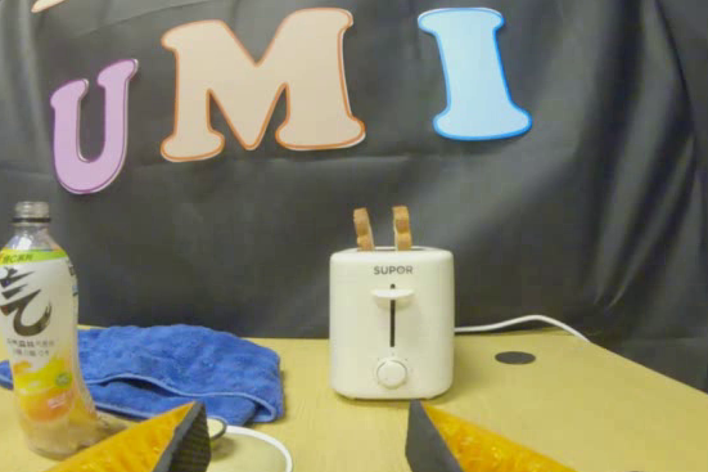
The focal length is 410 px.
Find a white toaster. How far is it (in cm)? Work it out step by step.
Pixel: (387, 283)
Opposite edges: (329, 322), (452, 322)
Apparent size = 452 - 329 = 123 px
Actual size: about 13.3 cm
Depth = focal length * actual size / apparent size = 410 * 13.3 / 123 = 44.3 cm
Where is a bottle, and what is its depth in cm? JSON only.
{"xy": [34, 274], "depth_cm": 24.5}
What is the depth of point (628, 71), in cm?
61.2
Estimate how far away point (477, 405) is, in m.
0.389
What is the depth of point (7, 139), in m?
0.822
